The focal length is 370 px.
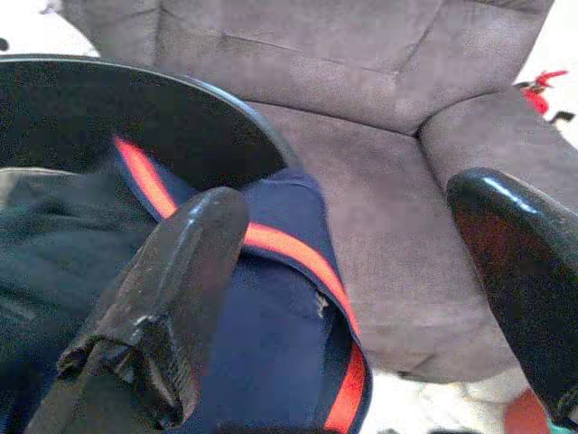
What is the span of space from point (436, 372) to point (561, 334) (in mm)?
880

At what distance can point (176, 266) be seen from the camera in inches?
2.55

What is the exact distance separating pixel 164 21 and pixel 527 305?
0.932 meters

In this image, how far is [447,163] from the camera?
800 mm

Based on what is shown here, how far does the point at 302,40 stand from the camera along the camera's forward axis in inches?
32.12

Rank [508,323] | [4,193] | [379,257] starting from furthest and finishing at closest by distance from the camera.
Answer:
[379,257] → [4,193] → [508,323]

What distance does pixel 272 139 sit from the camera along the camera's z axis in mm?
284

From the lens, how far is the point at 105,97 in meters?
0.307

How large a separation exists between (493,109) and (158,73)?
2.678ft

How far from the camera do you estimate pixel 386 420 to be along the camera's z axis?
0.851 m

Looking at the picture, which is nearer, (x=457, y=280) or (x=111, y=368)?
(x=111, y=368)

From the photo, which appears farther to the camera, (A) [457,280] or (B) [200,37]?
(B) [200,37]

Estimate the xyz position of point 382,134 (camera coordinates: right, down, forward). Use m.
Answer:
(0.225, -0.198, 0.901)

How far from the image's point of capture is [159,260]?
0.066 m

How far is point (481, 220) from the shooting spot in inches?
3.44

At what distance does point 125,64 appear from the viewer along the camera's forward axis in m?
0.300

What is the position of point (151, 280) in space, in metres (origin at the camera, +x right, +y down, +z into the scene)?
(-0.024, 0.011, 0.063)

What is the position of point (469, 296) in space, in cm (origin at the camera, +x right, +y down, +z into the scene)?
(30.4, 13.8, 62.6)

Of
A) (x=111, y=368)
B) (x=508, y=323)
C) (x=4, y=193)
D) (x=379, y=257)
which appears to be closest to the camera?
(x=111, y=368)

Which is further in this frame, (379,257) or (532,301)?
(379,257)

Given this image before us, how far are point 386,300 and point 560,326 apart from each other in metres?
0.558

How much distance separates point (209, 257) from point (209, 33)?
0.864 metres
